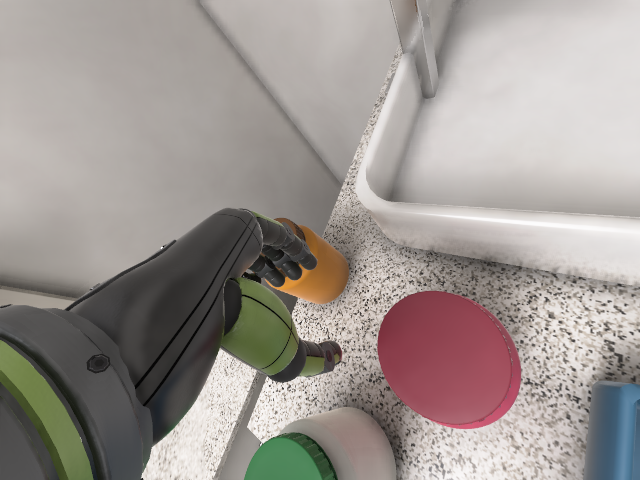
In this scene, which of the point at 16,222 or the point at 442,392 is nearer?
the point at 442,392

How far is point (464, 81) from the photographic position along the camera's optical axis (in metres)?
0.380

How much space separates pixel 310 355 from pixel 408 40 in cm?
41.5

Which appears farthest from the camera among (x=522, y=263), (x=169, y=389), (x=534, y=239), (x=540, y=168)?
(x=540, y=168)

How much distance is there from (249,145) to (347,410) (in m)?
0.848

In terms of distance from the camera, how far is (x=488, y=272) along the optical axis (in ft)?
0.911

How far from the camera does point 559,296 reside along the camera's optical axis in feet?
0.784

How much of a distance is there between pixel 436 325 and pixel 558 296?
0.168m

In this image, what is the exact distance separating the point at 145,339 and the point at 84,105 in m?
0.745

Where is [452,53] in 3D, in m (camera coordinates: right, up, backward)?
(0.227, 0.319, -0.417)

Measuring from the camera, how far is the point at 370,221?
38.8 centimetres

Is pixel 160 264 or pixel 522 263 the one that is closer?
pixel 160 264

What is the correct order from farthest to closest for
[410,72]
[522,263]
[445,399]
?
[410,72] → [522,263] → [445,399]

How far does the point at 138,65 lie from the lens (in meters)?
0.599

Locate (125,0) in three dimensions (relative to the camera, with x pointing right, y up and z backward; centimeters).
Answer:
(-44.9, 55.3, -56.3)

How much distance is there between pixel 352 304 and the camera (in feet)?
1.139

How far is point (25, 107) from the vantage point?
47.6 cm

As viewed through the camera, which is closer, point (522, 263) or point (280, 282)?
point (280, 282)

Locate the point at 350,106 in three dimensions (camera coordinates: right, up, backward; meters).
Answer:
(0.103, 0.452, -0.825)

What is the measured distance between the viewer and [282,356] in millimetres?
106

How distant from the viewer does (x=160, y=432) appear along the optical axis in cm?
6.4

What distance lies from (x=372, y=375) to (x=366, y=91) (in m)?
0.772

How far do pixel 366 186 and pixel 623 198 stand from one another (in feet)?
0.788
